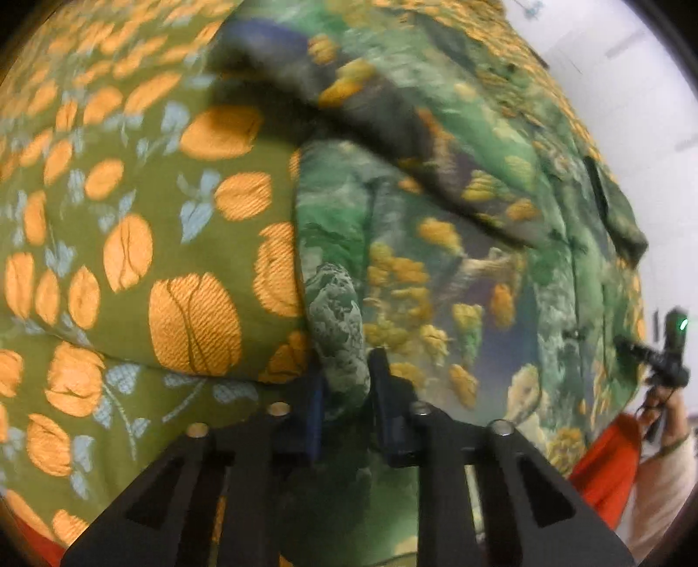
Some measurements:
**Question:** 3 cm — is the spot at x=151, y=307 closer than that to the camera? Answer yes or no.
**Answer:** No

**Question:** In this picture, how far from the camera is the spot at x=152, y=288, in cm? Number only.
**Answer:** 7.1

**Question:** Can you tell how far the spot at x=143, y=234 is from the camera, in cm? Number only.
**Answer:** 7.2

